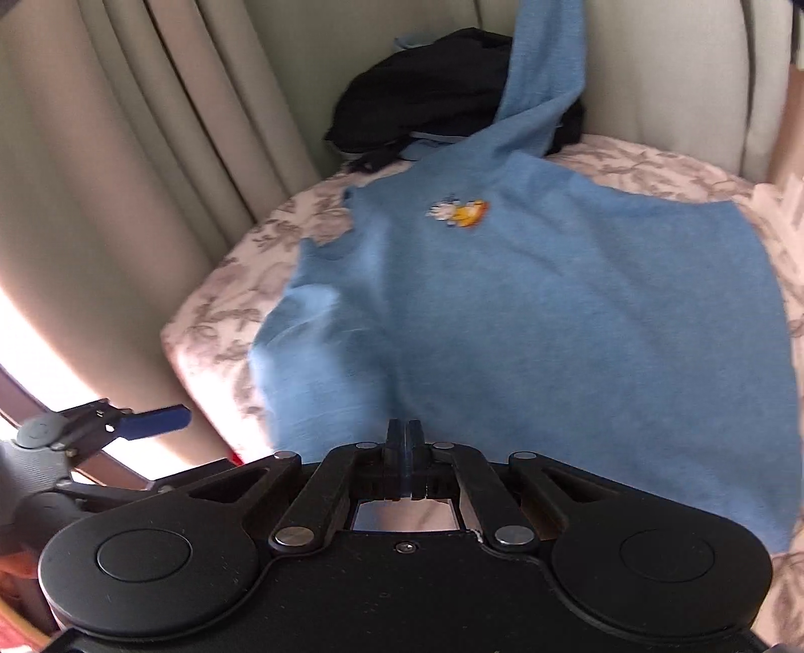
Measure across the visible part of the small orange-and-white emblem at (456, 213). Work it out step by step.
Real size: about 5.3 cm
Opposite edges: (428, 214), (485, 213)
Size in the image = sqrt((485 - 428)^2 + (214 - 213)^2) = 57 px
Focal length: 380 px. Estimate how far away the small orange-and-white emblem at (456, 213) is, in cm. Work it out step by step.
Distance from the camera = focal length * real size / size in the image = 380 * 5.3 / 57 = 35.3 cm
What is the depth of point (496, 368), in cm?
23.0
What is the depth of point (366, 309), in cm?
27.3
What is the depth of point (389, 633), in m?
0.037
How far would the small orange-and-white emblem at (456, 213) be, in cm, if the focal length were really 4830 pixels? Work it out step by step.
Distance from the camera = focal length * real size / size in the image = 4830 * 5.3 / 57 = 449.1 cm
